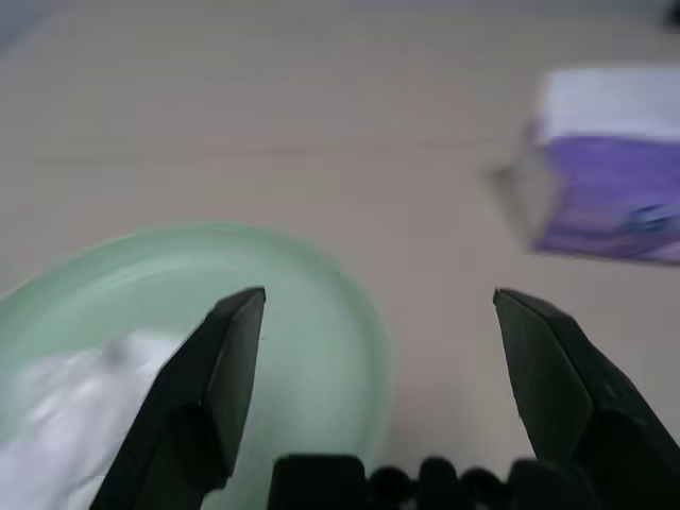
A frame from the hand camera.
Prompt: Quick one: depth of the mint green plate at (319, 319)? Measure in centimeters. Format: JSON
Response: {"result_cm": 24.6}

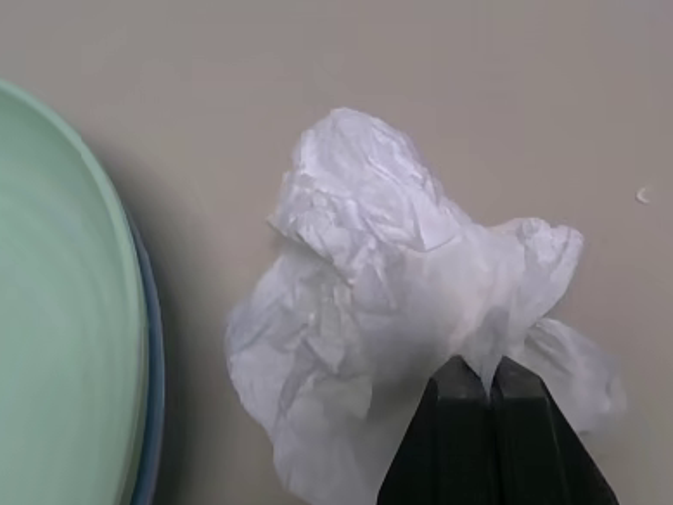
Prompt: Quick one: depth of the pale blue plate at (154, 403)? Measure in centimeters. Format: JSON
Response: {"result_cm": 12.3}

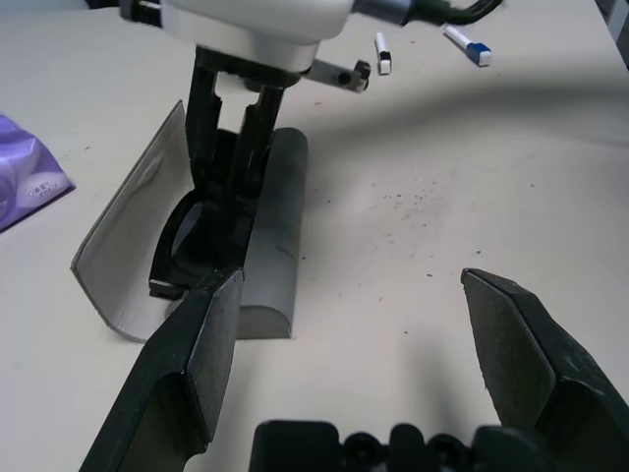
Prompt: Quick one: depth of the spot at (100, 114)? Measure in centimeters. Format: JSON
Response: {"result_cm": 39.9}

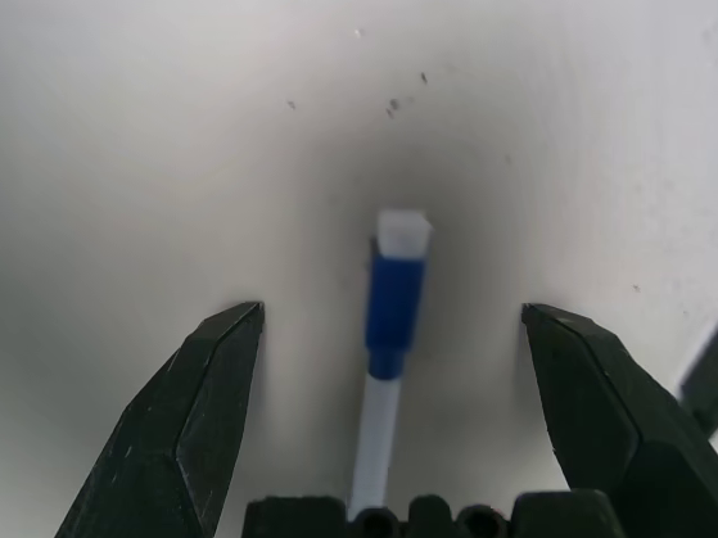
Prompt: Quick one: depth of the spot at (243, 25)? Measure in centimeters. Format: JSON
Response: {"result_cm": 9.3}

